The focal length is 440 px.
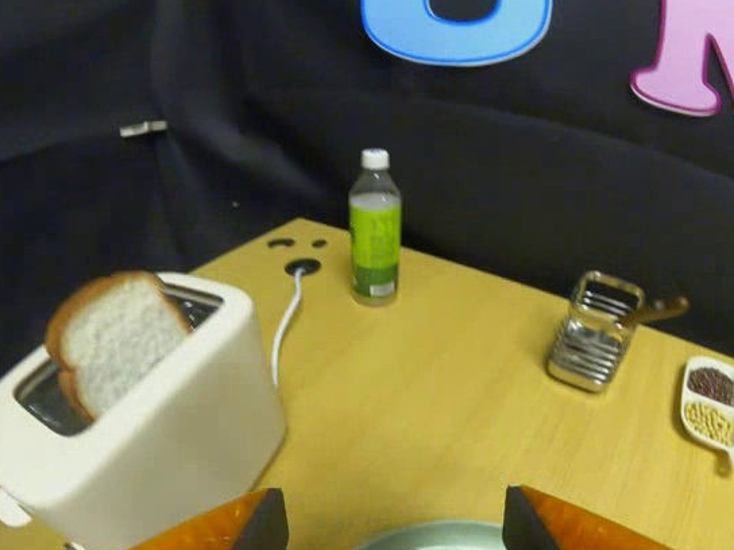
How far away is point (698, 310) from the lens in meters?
0.510

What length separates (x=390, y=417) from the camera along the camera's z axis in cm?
39.3

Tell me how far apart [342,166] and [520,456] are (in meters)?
0.599

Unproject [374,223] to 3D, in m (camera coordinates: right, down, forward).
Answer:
(0.008, -0.070, 0.514)

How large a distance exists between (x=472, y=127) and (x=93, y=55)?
2.447ft

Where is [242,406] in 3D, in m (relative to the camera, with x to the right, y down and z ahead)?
(-0.086, 0.100, 0.279)

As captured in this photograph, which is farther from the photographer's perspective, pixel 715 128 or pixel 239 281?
pixel 239 281

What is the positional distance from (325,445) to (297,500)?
2.67 inches

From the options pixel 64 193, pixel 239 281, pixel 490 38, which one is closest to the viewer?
pixel 490 38

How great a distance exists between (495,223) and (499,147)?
133 mm

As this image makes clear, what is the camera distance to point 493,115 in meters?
0.569

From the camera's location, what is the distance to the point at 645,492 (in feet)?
0.941

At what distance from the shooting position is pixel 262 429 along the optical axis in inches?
12.29

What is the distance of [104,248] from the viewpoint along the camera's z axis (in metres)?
0.814

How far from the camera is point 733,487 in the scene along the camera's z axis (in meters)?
0.267

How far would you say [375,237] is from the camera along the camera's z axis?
523mm

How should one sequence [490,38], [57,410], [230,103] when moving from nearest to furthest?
[57,410] → [490,38] → [230,103]

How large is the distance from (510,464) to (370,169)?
15.15 inches

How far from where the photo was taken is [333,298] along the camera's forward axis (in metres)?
0.595

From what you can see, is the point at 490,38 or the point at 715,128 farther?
the point at 490,38

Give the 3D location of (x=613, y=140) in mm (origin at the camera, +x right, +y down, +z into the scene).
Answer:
(314, -213, 492)

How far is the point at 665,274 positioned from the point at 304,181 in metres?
0.648
